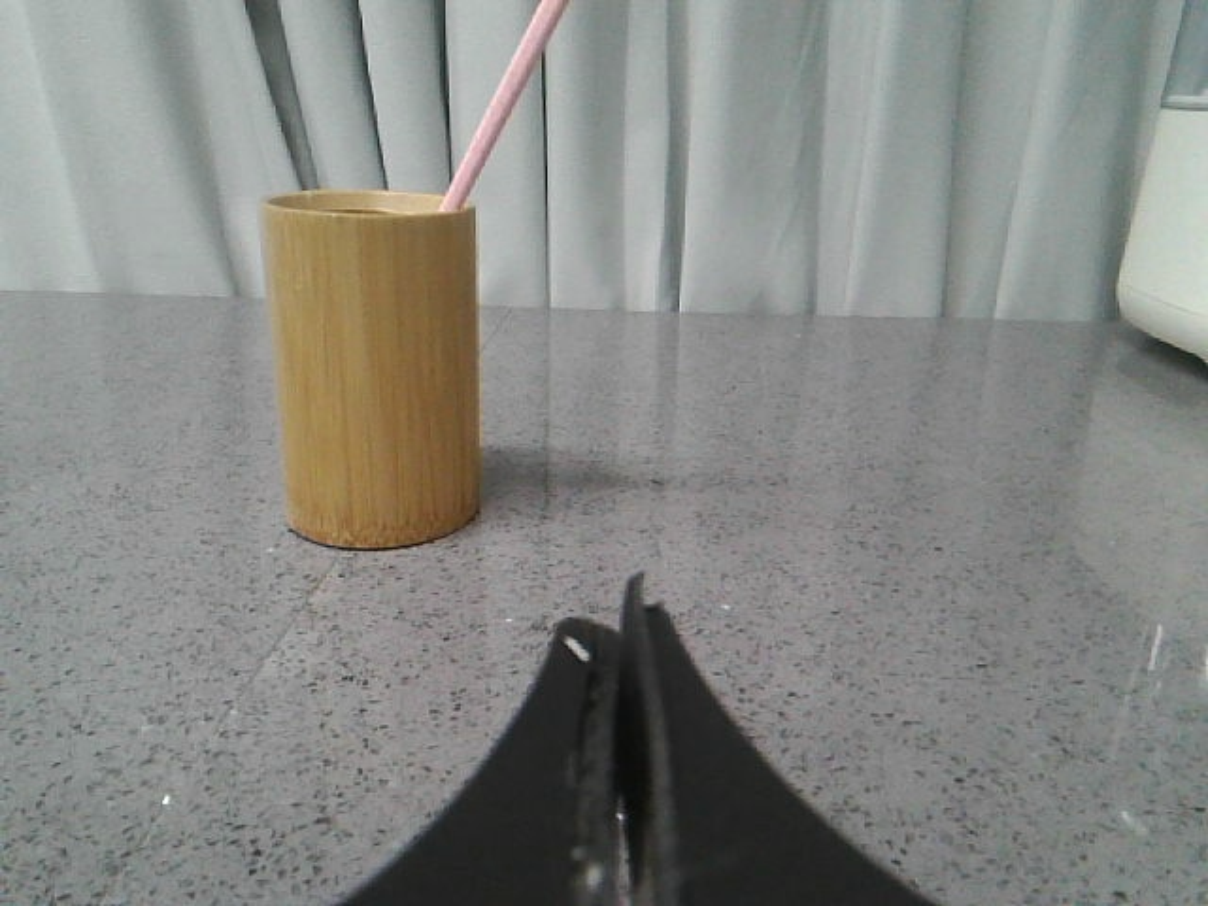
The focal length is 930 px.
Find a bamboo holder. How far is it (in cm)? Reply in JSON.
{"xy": [370, 268], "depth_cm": 32.8}
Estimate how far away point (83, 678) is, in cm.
28.7
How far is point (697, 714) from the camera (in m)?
0.088
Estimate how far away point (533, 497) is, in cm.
41.7
